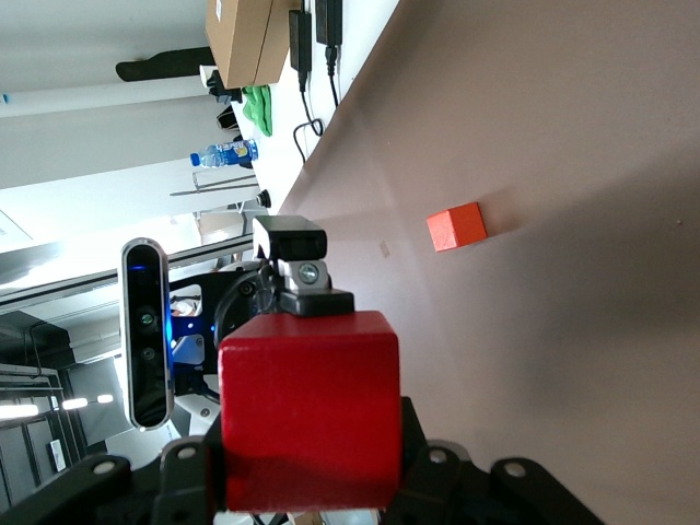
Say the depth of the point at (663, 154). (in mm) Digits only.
329
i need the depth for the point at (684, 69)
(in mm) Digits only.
303
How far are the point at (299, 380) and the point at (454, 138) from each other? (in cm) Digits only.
48
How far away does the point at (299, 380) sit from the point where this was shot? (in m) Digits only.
0.11
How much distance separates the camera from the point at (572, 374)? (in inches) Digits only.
18
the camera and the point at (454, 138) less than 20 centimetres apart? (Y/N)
N.
